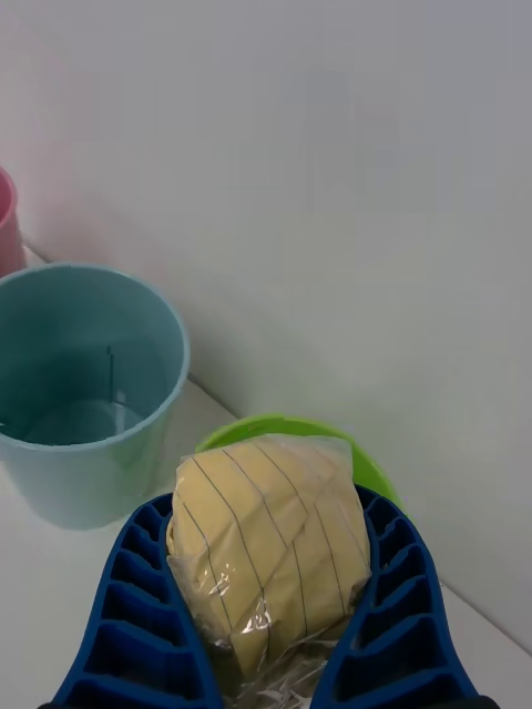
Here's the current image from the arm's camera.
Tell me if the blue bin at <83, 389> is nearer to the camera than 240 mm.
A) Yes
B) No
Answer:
B) No
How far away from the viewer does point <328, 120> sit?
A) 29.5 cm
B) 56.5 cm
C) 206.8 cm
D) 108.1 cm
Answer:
A) 29.5 cm
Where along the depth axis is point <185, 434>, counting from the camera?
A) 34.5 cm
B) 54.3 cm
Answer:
B) 54.3 cm
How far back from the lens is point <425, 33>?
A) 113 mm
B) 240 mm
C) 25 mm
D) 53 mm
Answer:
B) 240 mm
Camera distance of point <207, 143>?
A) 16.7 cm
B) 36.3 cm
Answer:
B) 36.3 cm
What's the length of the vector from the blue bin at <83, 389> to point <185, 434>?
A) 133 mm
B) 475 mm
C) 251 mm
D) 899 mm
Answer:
A) 133 mm
